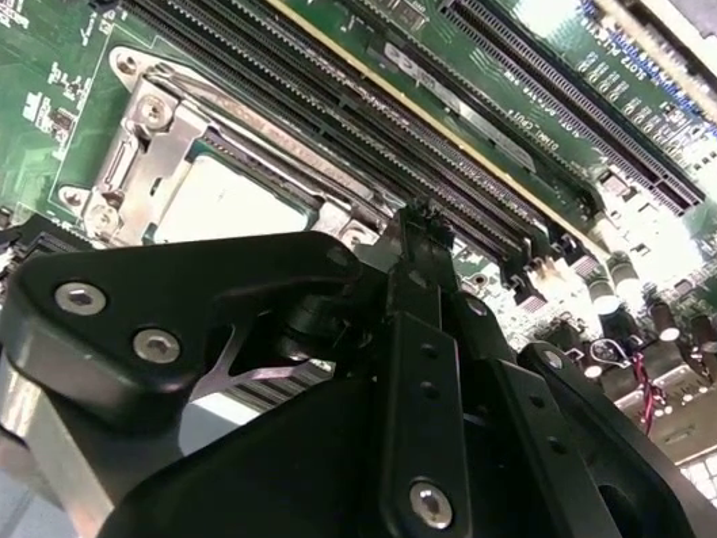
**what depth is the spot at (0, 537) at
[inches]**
The camera is 6.7 in from the spot at (0, 537).

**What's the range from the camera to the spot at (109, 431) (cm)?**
Roughly 7.0 cm.

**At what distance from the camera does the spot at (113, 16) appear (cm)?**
Close to 14.3 cm.

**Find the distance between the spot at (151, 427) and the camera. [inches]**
It's roughly 2.8 in from the lens.

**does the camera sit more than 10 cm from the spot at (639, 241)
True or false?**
True

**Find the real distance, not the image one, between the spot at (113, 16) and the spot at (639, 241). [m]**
Looks like 0.165 m.

